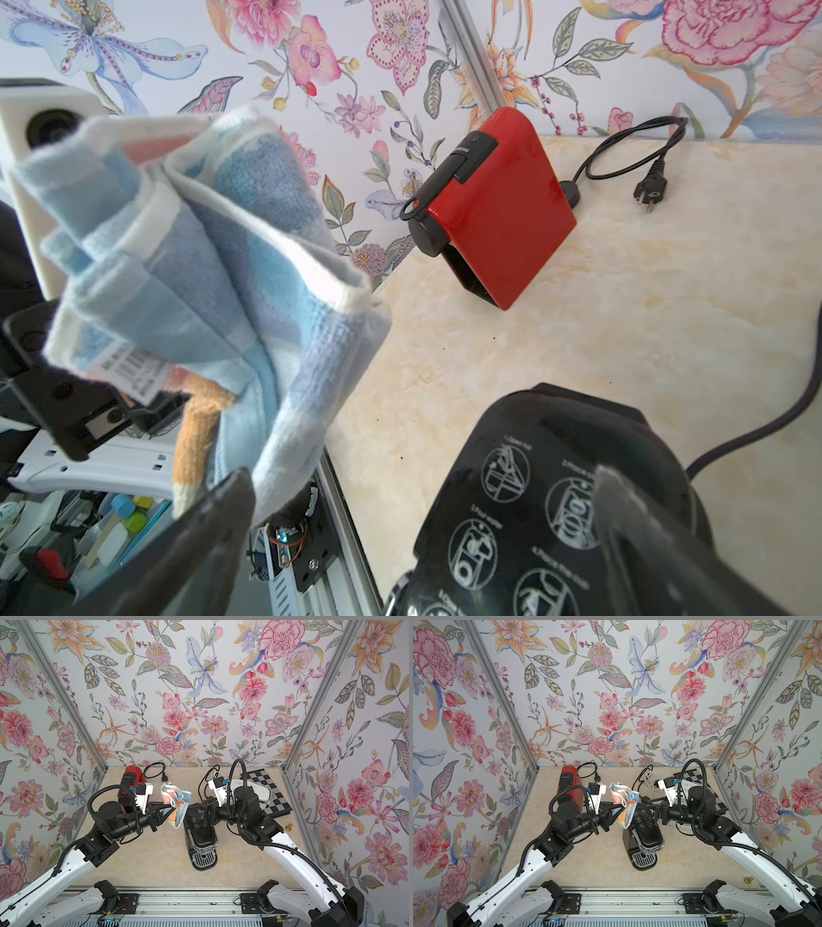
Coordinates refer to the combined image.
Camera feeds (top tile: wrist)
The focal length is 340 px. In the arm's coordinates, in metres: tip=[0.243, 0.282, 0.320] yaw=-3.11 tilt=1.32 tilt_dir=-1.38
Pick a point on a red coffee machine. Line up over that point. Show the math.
Red coffee machine: pixel (501, 214)
Where the gripper would land: (515, 551)
Gap right in the picture ≈ 0.012 m (measured parallel to the ground, though from here the point appears left of the landing spot)
Gap up in the picture ≈ 0.379 m
Picture right, in the arm's axes = (cos(yaw), sin(yaw)) = (cos(-3.11), sin(-3.11)) = (-1.000, -0.032)
Picture up, in the arm's axes = (-sin(yaw), cos(yaw)) = (0.032, -1.000)
Move = gap right × picture right + gap up × picture up = 0.012 × (-1.000, -0.032) + 0.379 × (0.032, -1.000) = (0.000, -0.379) m
Goal = tip + move = (0.243, 0.282) + (0.000, -0.379) = (0.243, -0.097) m
Distance to move = √(0.000² + (-0.379)²) = 0.379 m
Lined up to begin with (within 0.02 m)? 0.379 ≥ 0.02, so no
